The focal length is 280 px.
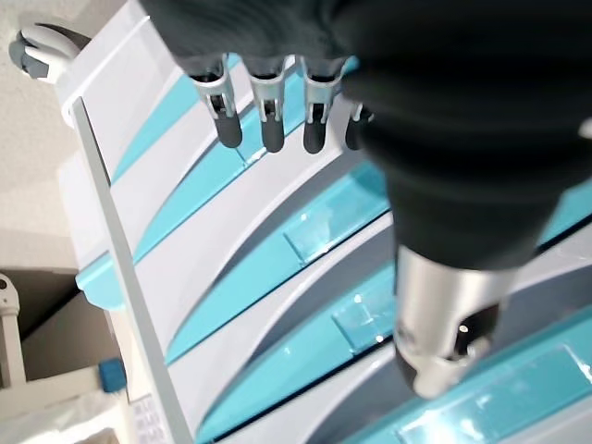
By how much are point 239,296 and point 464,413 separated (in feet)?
0.48

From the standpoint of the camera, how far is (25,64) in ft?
1.46

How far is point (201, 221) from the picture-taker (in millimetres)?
233

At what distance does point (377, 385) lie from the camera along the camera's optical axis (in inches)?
6.15

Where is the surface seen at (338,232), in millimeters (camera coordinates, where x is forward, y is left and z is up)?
(180, -30, 7)

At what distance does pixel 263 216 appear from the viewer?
205mm

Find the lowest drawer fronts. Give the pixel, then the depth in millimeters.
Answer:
[324, 231], 184 millimeters

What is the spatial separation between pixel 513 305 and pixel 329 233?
0.331 ft

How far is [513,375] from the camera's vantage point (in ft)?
0.44

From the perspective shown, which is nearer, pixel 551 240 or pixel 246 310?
pixel 551 240

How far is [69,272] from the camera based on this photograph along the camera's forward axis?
1060 millimetres

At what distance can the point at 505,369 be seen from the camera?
0.446 feet

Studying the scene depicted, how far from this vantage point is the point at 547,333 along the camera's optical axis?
0.13 m

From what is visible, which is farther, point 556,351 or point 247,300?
point 247,300

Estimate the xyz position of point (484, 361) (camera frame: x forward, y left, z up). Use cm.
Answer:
(13.9, -9.5, -5.8)

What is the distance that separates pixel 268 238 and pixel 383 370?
0.358 ft

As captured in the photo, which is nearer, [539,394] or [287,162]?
[539,394]

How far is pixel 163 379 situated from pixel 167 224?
0.13 m
